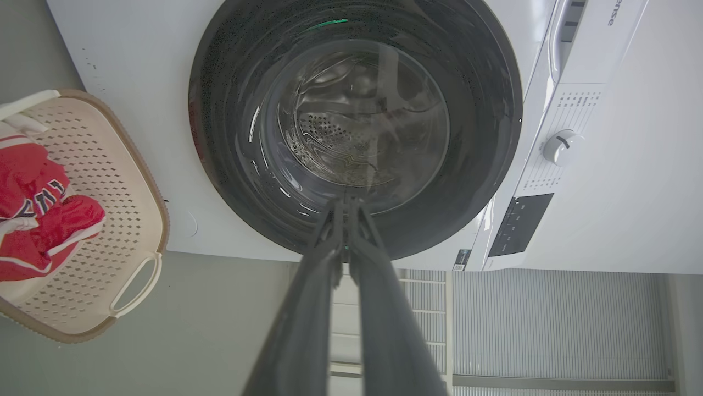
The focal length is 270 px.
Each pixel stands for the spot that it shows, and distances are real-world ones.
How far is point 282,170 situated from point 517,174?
0.421 meters

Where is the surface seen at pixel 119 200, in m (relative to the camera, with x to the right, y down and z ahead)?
(-0.403, 0.019, 0.463)

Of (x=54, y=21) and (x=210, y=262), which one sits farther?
(x=210, y=262)

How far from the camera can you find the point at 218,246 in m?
0.629

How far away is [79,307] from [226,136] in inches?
13.08

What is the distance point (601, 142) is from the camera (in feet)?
1.441

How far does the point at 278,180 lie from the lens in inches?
20.09

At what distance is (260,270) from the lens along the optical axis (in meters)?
1.282

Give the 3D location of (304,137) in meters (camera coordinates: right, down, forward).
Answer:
(-0.085, -0.099, 0.512)

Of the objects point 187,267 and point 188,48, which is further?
point 187,267

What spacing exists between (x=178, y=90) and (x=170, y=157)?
13.7 cm

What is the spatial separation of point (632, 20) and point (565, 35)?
93 millimetres

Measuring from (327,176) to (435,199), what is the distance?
0.218 metres

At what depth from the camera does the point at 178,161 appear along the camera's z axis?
1.655ft

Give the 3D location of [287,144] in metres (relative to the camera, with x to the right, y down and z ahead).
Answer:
(-0.118, -0.087, 0.518)

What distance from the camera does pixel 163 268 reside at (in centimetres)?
68.7

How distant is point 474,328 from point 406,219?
75.31 inches

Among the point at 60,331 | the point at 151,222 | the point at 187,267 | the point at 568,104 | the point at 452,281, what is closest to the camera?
the point at 60,331

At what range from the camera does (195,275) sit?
822mm

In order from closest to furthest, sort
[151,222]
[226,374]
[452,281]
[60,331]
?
[60,331], [151,222], [226,374], [452,281]

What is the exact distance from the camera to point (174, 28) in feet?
1.239

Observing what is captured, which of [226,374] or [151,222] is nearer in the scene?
[151,222]

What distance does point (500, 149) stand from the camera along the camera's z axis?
40.1 cm
